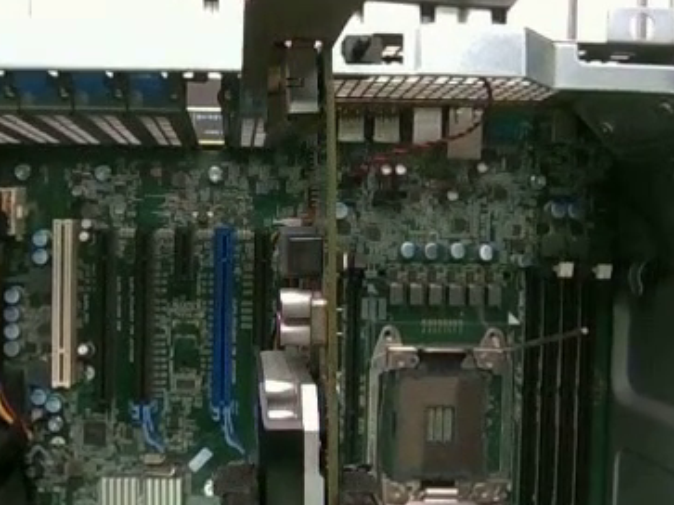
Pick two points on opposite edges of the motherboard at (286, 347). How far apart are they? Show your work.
Real size ≈ 31.4 cm
Edges: (7, 365), (602, 328)
Size in pixels = sqrt((602 - 7)^2 + (365 - 328)^2) = 596 px
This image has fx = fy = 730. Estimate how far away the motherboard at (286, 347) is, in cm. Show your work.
Distance = focal length * real size / size in pixels = 730 * 31.4 / 596 = 38.5 cm
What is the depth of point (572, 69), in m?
0.25
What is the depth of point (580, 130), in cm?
36.7
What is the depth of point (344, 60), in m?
0.23
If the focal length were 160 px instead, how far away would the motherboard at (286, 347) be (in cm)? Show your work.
Distance = focal length * real size / size in pixels = 160 * 31.4 / 596 = 8.4 cm
